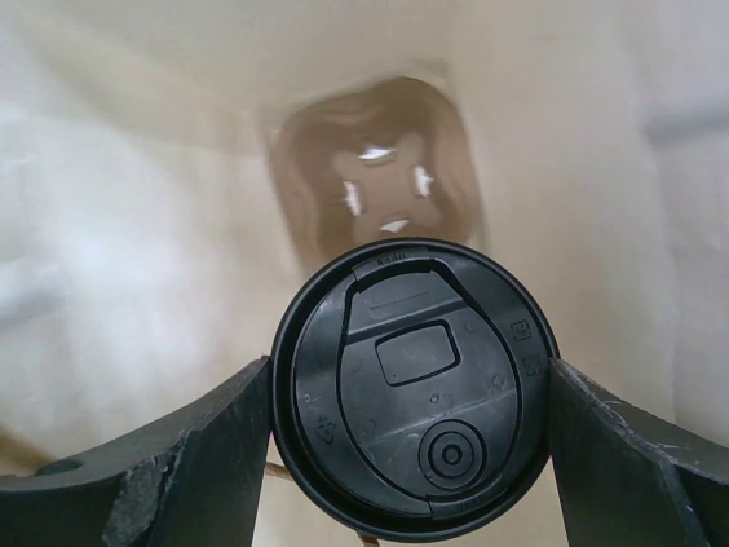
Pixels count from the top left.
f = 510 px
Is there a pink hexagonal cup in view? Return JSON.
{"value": false}
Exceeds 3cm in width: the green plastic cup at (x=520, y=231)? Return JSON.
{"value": null}
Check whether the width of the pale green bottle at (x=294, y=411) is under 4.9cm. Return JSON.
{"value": null}
